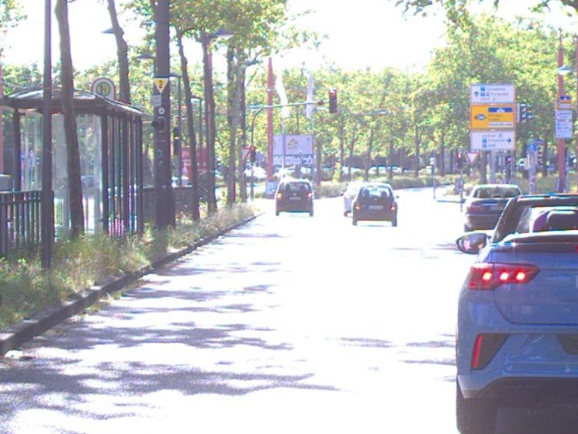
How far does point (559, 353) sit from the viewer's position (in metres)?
14.6

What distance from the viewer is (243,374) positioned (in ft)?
65.6

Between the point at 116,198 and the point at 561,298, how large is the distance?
93.9 feet

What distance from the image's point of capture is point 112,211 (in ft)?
141

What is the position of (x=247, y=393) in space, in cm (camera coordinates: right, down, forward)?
(-29, 123, 1849)

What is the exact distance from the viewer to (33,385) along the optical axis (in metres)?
18.9

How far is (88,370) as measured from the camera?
2046 cm

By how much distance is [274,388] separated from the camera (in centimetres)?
1907

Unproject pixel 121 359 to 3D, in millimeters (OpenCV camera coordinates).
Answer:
(-1369, 1154, 21465)

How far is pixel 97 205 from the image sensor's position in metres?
40.3

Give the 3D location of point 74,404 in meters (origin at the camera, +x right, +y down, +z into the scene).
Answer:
(-1.43, 1.24, 17.55)

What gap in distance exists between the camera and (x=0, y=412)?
16.9 metres

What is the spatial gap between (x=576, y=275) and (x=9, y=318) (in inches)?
368

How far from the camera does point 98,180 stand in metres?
40.3
